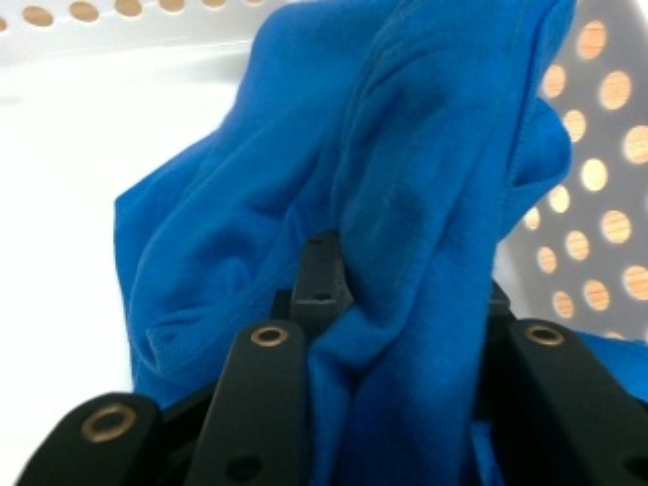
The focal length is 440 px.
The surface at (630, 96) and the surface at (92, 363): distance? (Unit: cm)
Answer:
16.9 cm
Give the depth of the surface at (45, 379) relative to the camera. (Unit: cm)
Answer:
14.1 cm
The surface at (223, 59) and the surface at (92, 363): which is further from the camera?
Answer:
the surface at (223, 59)
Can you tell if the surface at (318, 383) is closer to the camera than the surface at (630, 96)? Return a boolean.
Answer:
true
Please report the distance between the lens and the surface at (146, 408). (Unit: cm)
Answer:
6.2 cm
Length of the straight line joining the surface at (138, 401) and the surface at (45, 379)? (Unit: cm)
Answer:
10.1 cm
